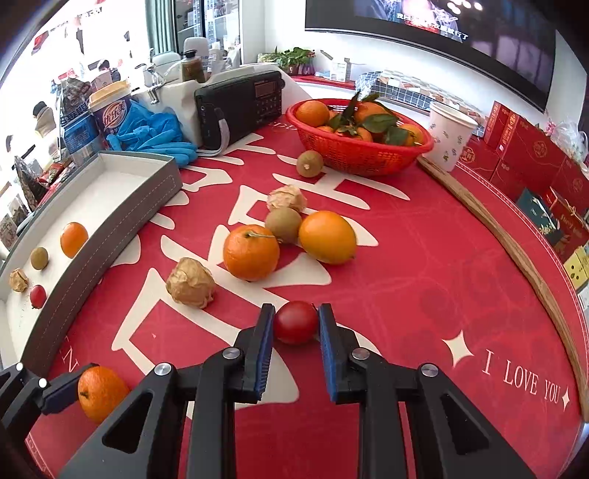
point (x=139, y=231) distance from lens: 17.1 centimeters
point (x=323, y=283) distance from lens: 14.4 centimeters
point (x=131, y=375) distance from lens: 9.7 centimeters
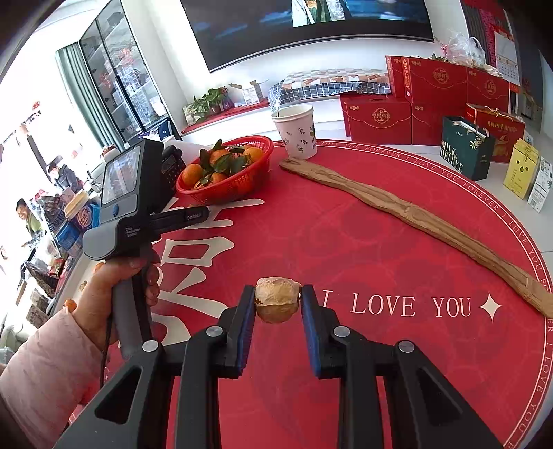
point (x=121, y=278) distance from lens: 14.5 centimeters
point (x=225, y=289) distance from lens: 20.9 centimeters
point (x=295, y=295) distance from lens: 10.6 centimeters
